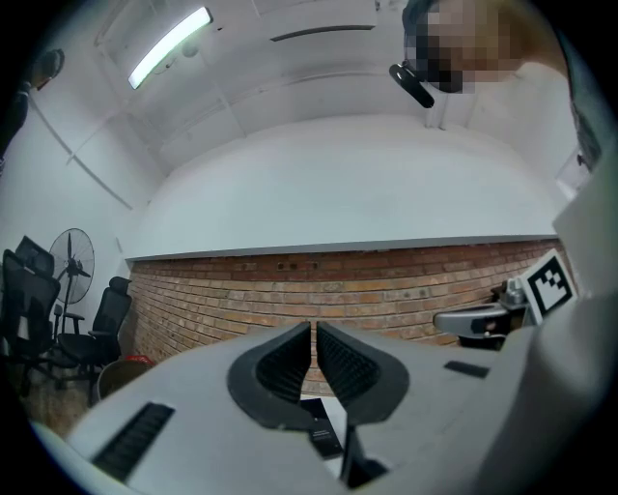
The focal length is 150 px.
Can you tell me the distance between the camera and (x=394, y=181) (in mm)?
745

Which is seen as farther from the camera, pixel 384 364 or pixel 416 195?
pixel 416 195

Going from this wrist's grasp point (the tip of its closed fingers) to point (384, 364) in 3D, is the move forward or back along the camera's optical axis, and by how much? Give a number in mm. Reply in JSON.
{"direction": "back", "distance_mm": 61}

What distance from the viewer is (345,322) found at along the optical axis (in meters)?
0.611

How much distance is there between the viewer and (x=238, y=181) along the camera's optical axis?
104.7 cm

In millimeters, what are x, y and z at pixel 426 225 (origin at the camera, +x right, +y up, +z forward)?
(556, 109, 589)

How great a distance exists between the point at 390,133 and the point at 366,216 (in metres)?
1.025

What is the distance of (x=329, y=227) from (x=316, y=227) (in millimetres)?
66

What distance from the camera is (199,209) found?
101.2cm

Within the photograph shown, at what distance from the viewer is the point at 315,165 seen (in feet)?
3.054

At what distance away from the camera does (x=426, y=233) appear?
0.574 m

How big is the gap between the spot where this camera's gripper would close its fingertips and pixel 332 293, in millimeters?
604

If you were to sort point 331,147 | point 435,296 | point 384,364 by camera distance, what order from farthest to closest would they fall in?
1. point 331,147
2. point 435,296
3. point 384,364

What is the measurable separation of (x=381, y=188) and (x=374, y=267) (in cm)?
44.5

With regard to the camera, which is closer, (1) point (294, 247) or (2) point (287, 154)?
(1) point (294, 247)

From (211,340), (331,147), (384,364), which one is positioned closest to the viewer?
(384,364)

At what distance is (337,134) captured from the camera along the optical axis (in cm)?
110.5

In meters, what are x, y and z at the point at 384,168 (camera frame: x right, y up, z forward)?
(0.473, 0.512, 0.806)

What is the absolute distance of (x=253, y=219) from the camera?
2.654 ft

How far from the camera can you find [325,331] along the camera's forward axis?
0.303 feet

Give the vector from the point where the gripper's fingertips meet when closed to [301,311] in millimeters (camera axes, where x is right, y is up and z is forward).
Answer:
(-53, -255, 561)

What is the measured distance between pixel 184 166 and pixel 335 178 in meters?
2.548

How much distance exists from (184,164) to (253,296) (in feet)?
8.775

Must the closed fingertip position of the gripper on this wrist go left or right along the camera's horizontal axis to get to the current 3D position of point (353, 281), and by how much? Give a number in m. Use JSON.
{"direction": "right", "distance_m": 0.202}

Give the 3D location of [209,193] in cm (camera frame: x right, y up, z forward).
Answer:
(-89.8, 48.1, 108.2)

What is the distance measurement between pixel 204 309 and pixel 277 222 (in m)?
0.733
